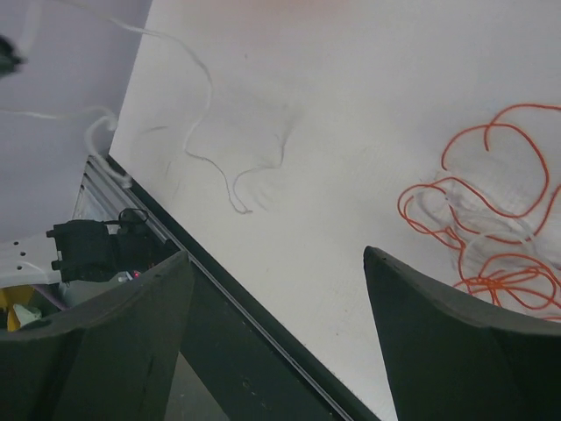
distance from camera to pixel (305, 145) (inches)	15.7
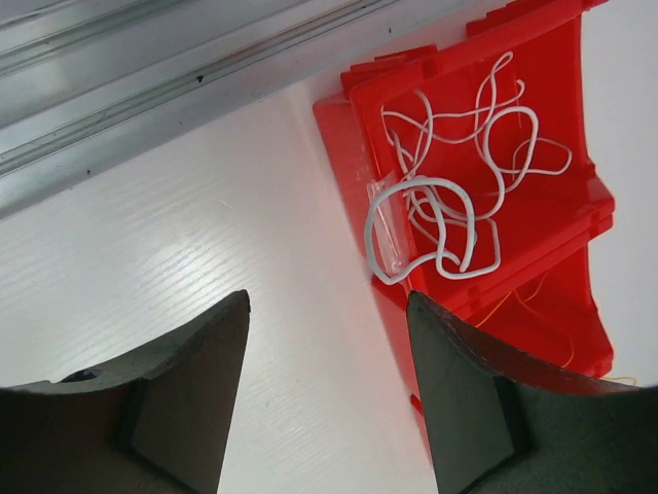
distance from camera to pixel (342, 429) (inches)	12.2
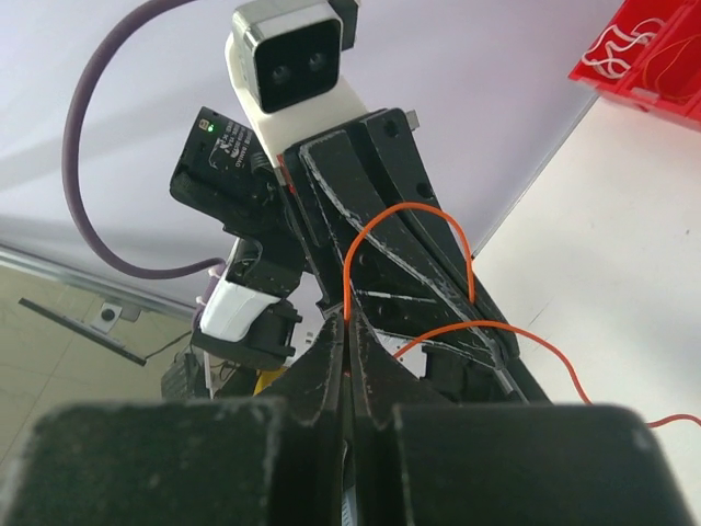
distance from camera to pixel (463, 152) (inches)	31.4
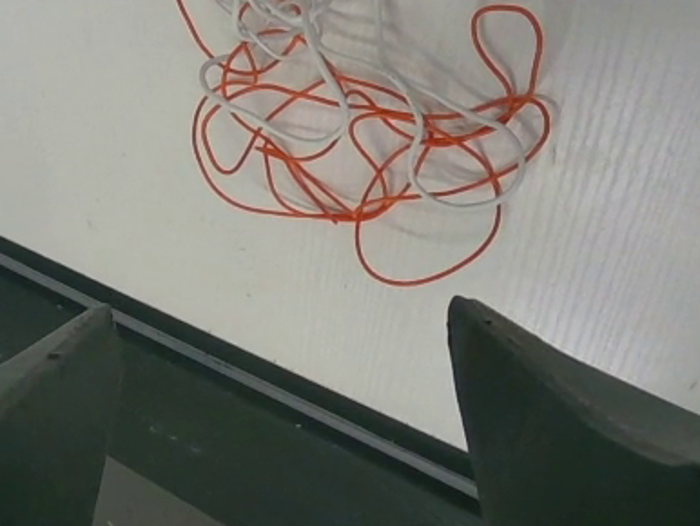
distance from camera to pixel (11, 225) (inches)	18.1
